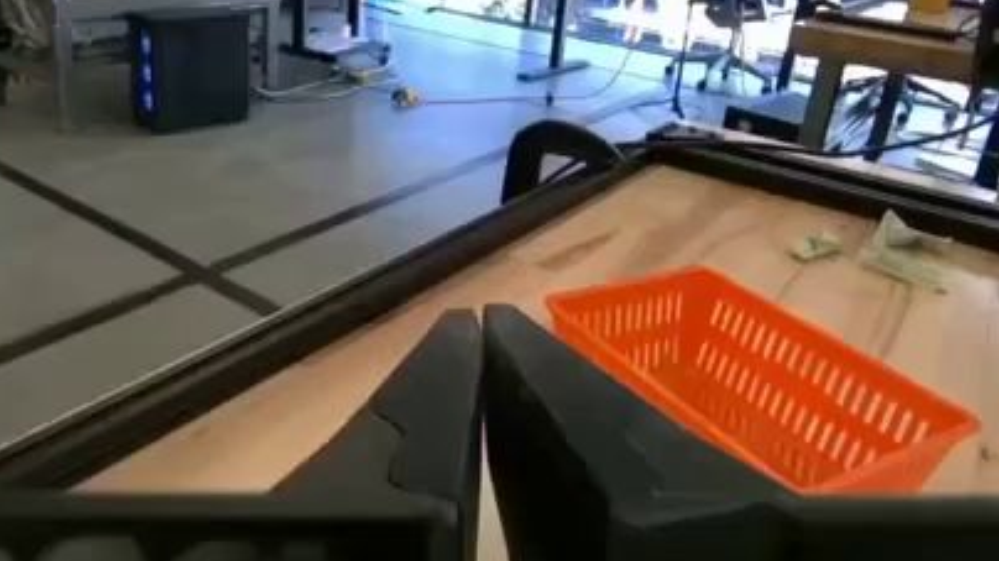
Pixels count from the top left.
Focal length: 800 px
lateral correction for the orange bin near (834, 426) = right
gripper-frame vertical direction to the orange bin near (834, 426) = down
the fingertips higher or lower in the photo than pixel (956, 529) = higher
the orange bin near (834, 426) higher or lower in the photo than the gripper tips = lower
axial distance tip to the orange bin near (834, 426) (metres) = 0.214
